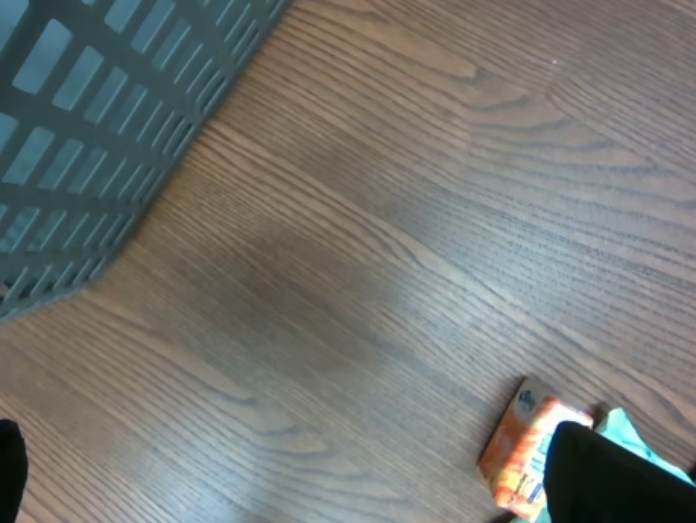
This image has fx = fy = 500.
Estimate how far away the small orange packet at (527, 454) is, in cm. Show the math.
Actual size: about 7.4 cm
Edges: (498, 505), (559, 400)
Apparent size = sqrt((559 - 498)^2 + (505 - 400)^2) = 121 px
Distance from the camera = focal length * actual size / apparent size = 500 * 7.4 / 121 = 30.6 cm
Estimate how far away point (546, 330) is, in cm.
33.7
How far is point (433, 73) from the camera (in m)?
0.343
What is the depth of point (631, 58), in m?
0.322
